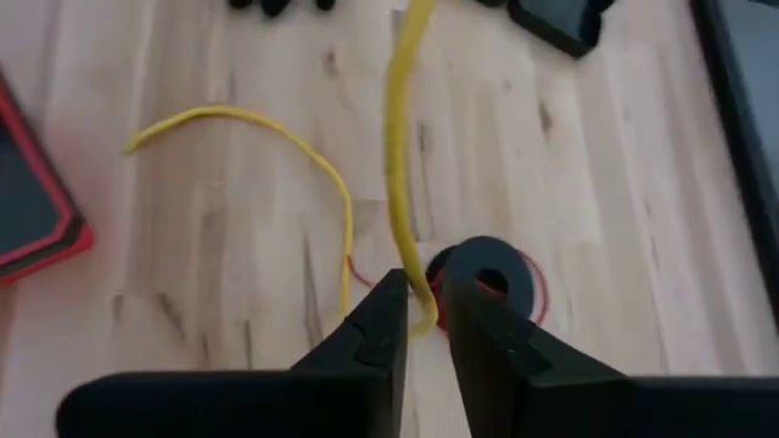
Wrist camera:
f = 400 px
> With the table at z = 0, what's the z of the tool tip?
15.6 centimeters.
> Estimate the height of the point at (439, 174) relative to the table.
0.0 centimeters.
